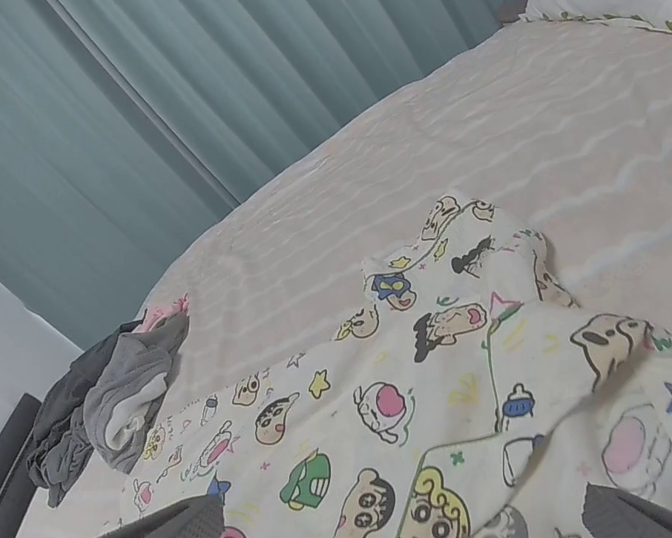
Where along the depth axis is the point at (456, 408), counting from the camera?
1: 0.12 m 2: 0.21 m
2
Where along the depth axis is the point at (207, 81), counting from the camera?
1: 3.02 m 2: 1.47 m
2
Where along the depth axis is the point at (339, 106), counting from the camera?
1: 1.50 m 2: 2.70 m
1
Where along the depth axis is the point at (474, 222), counting from the camera?
1: 0.19 m 2: 0.34 m 3: 0.59 m 4: 1.04 m
2
Where along the depth axis is the point at (486, 316), counting from the camera?
1: 0.36 m 2: 0.25 m
2
